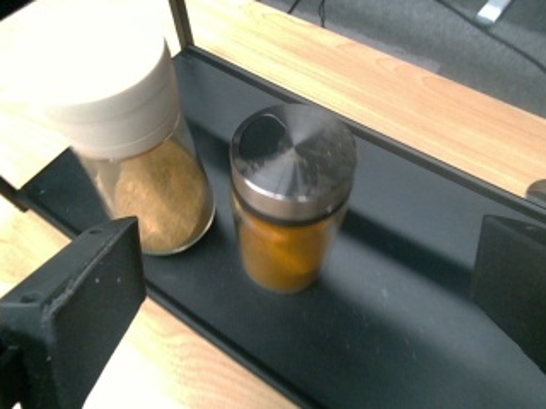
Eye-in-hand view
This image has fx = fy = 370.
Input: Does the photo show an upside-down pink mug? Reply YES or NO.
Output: NO
Input: Locate a white-lidded jar and estimate the distance from the camera (centimetres).
Output: <133, 145>, 16.3 cm
Input: Guess how far the metal-capped spice jar is from the lens. Report lengths in centimetres.
Output: 14.8 cm
